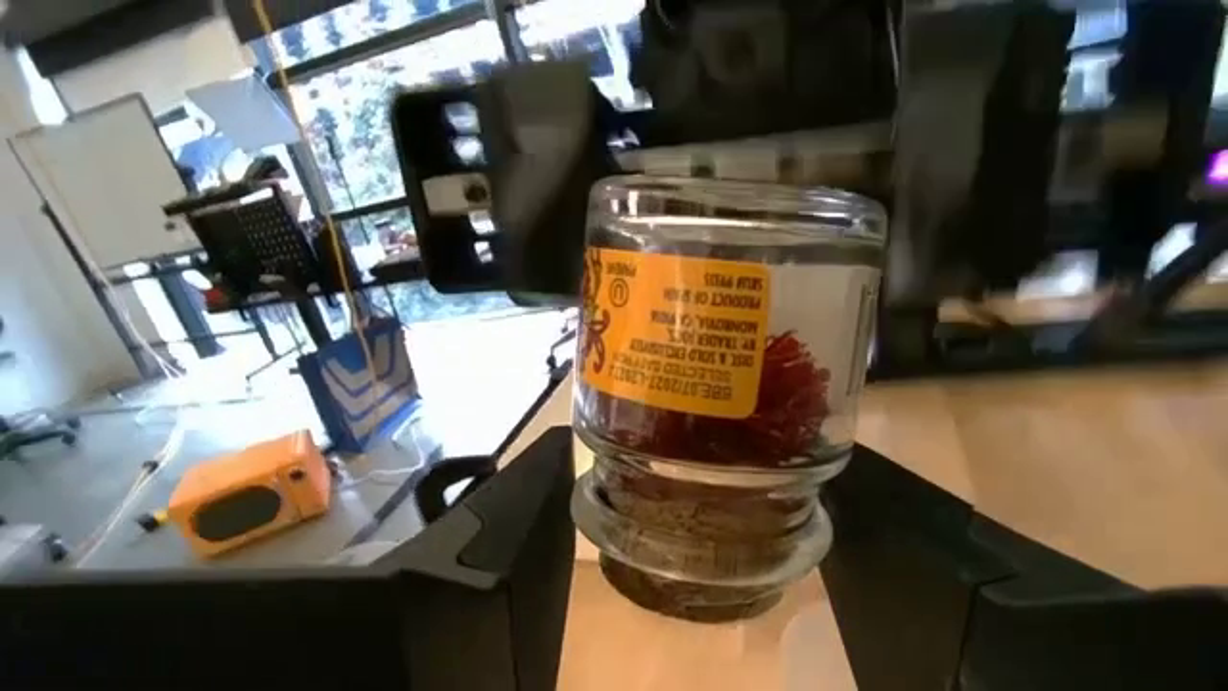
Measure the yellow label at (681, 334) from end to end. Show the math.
Actual size ≈ 2.4 cm
Endpoints: (584, 325), (762, 342)
Apparent size = √((762 - 584)² + (342 - 325)²) = 179 px
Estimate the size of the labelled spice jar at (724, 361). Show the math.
Actual size ≈ 5.7 cm
Endpoints: (701, 619), (740, 183)
Apparent size = √((740 - 701)² + (619 - 183)²) = 438 px
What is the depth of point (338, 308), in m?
2.841
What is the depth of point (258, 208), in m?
2.125
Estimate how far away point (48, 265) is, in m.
3.887
